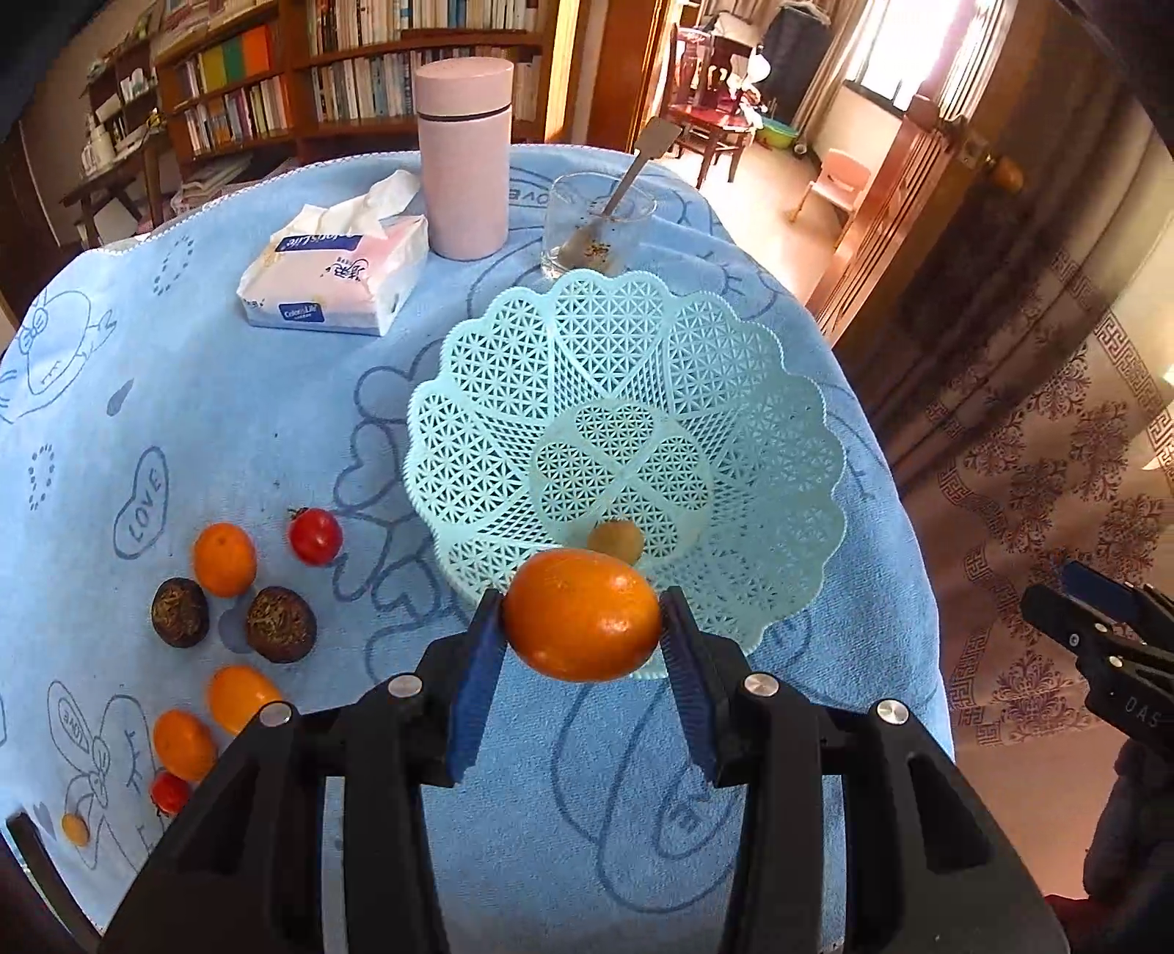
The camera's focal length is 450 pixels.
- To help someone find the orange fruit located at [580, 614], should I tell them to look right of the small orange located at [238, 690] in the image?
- yes
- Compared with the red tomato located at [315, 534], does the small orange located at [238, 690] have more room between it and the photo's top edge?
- yes
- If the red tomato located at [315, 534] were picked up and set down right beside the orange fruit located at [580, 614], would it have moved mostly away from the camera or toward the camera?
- toward the camera
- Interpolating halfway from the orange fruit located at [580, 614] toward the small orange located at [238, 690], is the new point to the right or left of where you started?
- left
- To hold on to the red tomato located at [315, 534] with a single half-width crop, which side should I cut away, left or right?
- right
